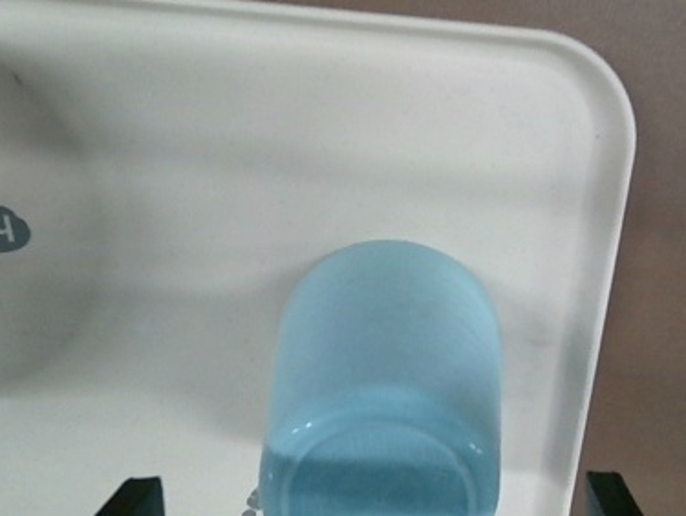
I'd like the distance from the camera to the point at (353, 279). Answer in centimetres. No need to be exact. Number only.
21
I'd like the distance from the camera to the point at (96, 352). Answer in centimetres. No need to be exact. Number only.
25
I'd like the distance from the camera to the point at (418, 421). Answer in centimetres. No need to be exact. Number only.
15
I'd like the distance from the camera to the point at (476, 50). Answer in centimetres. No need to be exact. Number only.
21
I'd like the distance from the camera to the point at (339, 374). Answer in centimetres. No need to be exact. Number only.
17
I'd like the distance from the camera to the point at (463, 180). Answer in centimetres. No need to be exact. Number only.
22
